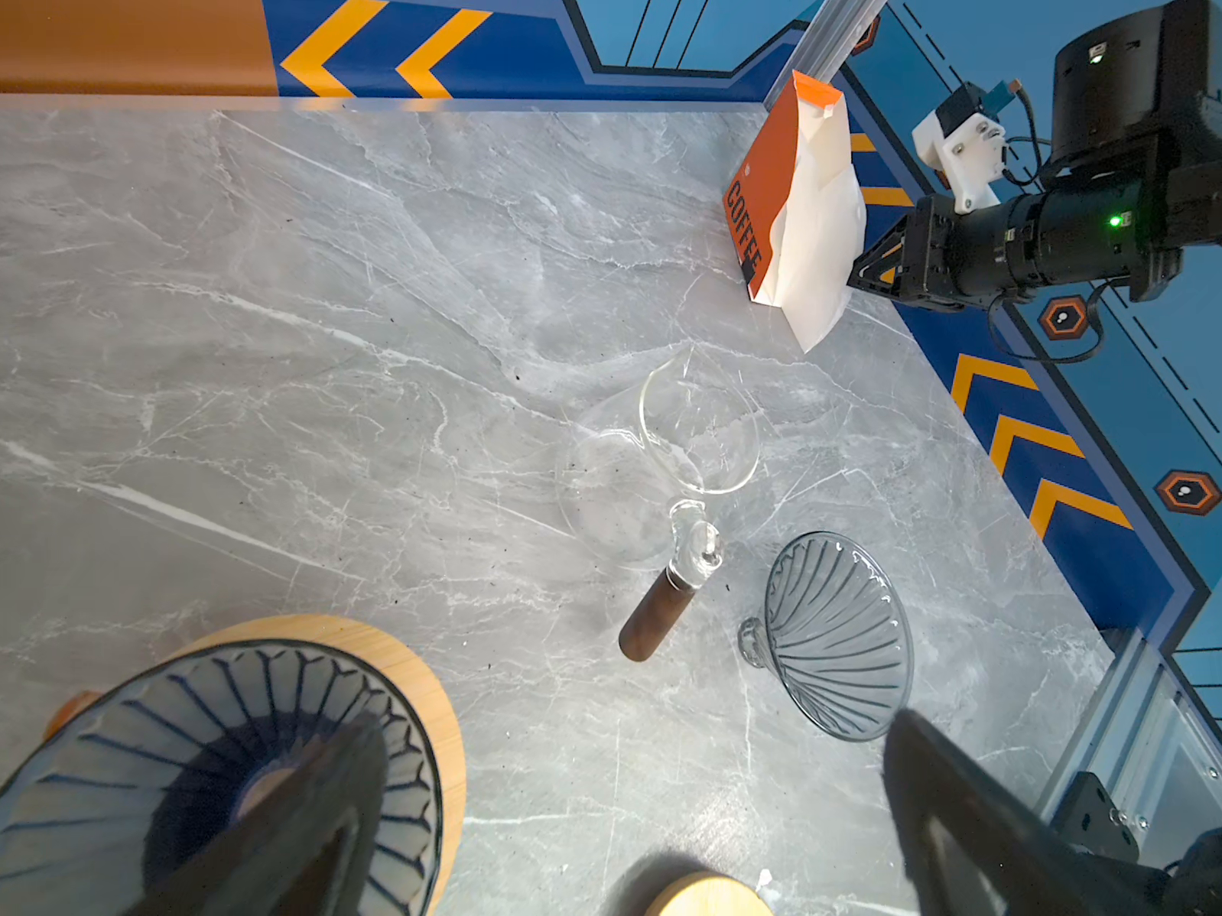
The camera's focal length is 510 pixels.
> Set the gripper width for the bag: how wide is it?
12.6 centimeters
